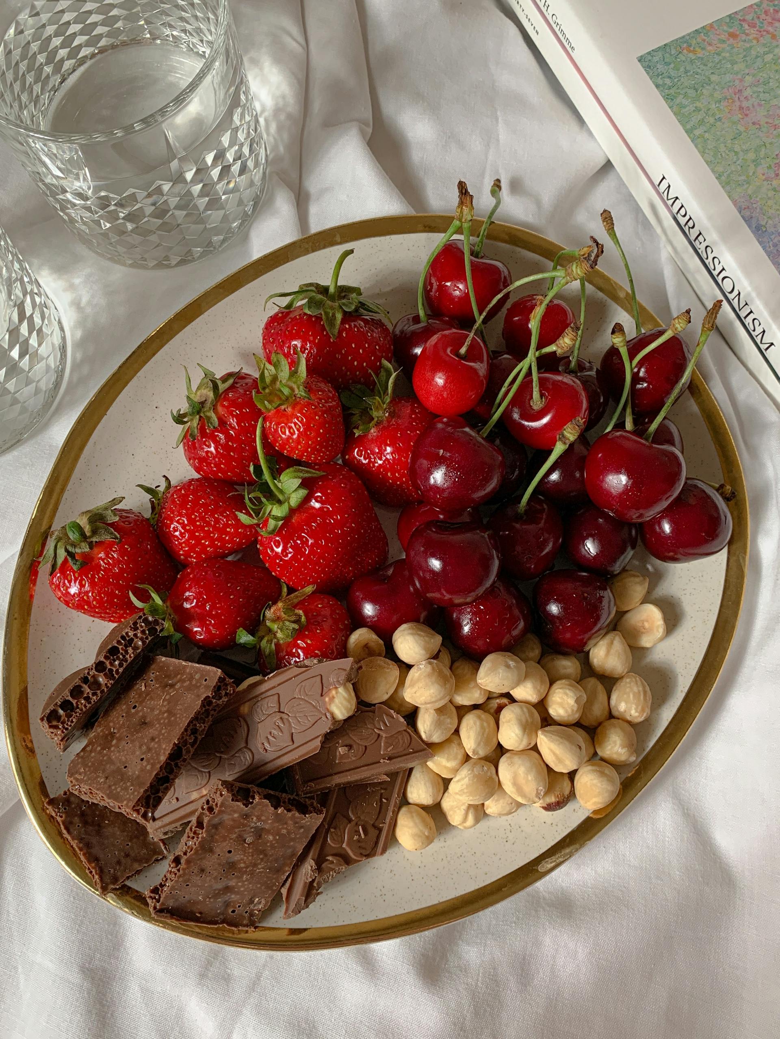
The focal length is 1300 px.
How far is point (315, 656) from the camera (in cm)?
35.7
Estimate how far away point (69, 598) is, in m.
0.366
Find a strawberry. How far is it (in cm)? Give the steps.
Pixel: (316, 526)
Edge pixels: (256, 484), (377, 568)
Span in pixels = sqrt((377 - 256)**2 + (568 - 484)**2) = 147 px
Real span ~ 4.0 cm
Distance = focal length * real span / span in pixels = 1300 * 4.0 / 147 = 35.4 cm
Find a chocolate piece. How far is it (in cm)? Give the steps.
Pixel: (256, 736)
Edge pixels: (150, 825), (349, 659)
Span in pixels = sqrt((349 - 150)**2 + (825 - 659)**2) = 259 px
Real span ~ 6.9 cm
Distance = focal length * real span / span in pixels = 1300 * 6.9 / 259 = 34.6 cm
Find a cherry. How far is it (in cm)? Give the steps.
Pixel: (632, 476)
Edge pixels: (586, 464), (681, 487)
Span in pixels = sqrt((681 - 586)**2 + (487 - 464)**2) = 98 px
Real span ~ 2.6 cm
Distance = focal length * real span / span in pixels = 1300 * 2.6 / 98 = 34.5 cm
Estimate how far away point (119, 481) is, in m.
0.386
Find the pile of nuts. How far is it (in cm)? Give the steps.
Pixel: (513, 717)
Edge pixels: (363, 701), (647, 689)
Span in pixels = sqrt((647 - 363)**2 + (701 - 689)**2) = 284 px
Real span ~ 7.9 cm
Distance = focal length * real span / span in pixels = 1300 * 7.9 / 284 = 36.2 cm
